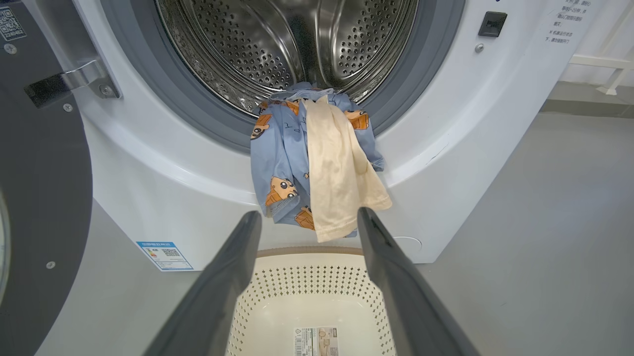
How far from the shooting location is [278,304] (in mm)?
445

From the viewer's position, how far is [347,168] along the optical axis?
0.904ft

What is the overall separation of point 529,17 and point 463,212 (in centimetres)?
27.6

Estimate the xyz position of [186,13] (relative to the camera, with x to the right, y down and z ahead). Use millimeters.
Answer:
(-263, -326, 475)

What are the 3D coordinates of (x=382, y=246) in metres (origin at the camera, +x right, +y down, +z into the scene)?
(0.021, 0.024, 0.079)

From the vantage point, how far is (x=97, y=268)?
0.482 metres

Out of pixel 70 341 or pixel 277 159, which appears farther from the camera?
pixel 70 341

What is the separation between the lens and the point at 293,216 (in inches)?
13.49

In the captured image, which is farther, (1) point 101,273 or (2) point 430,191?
(1) point 101,273

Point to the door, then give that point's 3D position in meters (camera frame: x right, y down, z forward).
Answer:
[45,198], at (-0.224, 0.019, 0.189)

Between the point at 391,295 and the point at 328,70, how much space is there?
562mm

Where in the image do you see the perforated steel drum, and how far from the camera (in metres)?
(287, 39), 0.514 metres

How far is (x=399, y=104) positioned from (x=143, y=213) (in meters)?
0.377

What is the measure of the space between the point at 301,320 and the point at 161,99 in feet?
1.334

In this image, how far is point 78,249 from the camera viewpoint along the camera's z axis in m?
0.229

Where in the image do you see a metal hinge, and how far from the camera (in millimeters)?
[75,81], 204 millimeters

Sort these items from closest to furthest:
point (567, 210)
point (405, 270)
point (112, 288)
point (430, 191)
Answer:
point (405, 270) → point (430, 191) → point (112, 288) → point (567, 210)

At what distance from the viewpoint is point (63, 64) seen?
194 mm

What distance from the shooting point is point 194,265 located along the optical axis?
460 millimetres

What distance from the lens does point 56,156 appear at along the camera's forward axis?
7.63 inches
